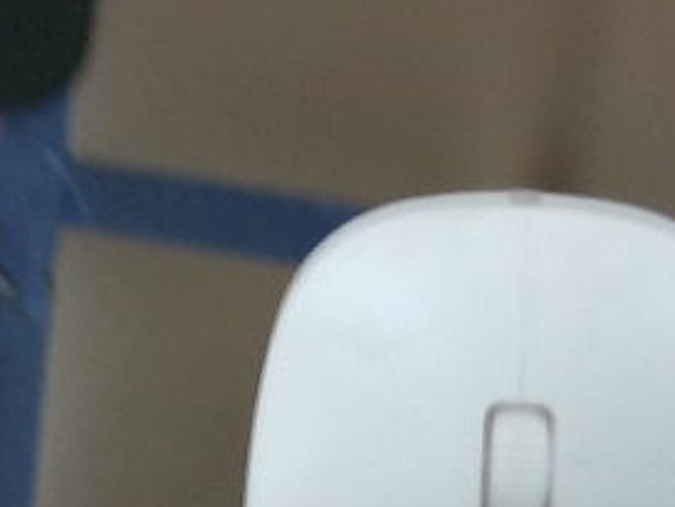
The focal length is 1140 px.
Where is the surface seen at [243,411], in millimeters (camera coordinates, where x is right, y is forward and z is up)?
(-14, 166, -23)

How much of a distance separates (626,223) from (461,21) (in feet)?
0.133

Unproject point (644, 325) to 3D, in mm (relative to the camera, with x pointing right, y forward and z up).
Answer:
(35, 127, -8)

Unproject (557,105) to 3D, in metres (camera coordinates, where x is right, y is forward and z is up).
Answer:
(0.030, 0.156, 0.020)

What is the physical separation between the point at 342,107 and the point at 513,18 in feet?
0.085

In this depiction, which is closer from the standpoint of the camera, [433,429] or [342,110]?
[433,429]

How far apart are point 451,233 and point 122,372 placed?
0.060 metres

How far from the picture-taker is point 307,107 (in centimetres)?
15.8

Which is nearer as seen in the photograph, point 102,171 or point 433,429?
point 433,429

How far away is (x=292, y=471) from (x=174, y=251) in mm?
47

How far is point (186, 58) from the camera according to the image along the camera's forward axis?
159 mm

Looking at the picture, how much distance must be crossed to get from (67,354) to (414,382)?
0.062 meters

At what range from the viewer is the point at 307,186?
0.160 m

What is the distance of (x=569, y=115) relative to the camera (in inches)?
6.13

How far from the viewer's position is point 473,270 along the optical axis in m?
0.129

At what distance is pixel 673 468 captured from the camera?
0.125 meters

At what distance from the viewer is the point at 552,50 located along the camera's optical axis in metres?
0.155

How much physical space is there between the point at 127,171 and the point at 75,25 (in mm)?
21

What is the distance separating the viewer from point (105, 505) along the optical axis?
17.0cm

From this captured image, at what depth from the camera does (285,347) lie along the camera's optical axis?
0.420 ft
